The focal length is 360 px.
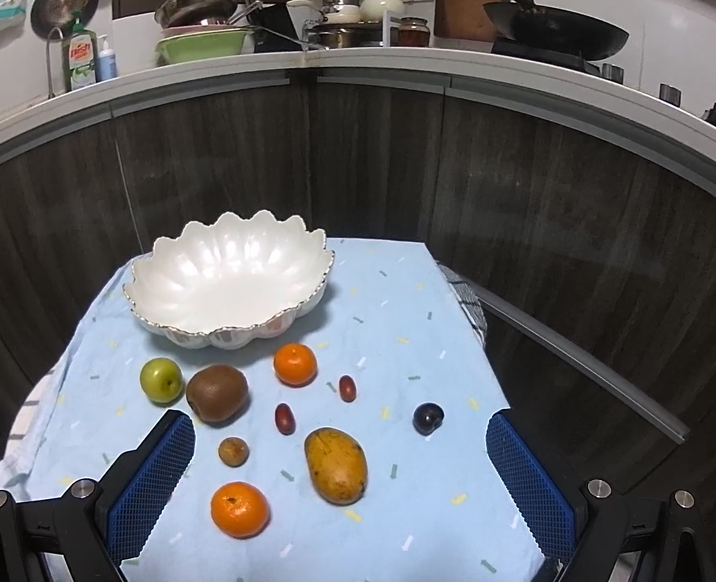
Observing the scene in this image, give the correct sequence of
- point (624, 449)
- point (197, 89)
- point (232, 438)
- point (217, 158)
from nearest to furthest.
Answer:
point (232, 438) < point (624, 449) < point (197, 89) < point (217, 158)

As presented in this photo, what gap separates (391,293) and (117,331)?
388 mm

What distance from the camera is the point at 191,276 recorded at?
501 millimetres

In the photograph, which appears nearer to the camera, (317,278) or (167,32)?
(317,278)

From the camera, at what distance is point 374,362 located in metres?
0.39

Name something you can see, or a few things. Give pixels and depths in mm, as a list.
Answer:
- empty white scalloped ceramic bowl (173, 309): 441 mm

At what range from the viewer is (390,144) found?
62.1cm

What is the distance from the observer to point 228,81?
1.973 ft

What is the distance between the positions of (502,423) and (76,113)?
28.46 inches

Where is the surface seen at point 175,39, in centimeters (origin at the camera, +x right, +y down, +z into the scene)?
(-46.2, -67.0, 67.3)

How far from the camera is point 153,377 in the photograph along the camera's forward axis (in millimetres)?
311

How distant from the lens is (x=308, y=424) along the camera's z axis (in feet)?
1.07

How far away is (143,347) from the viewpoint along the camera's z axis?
1.285 ft

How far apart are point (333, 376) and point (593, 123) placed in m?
0.45

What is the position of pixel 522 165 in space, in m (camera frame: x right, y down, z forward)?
(0.235, -0.181, 0.451)

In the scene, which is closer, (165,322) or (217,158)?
(165,322)

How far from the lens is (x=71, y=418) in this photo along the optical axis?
287mm

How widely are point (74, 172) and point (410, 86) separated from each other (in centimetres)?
61.8
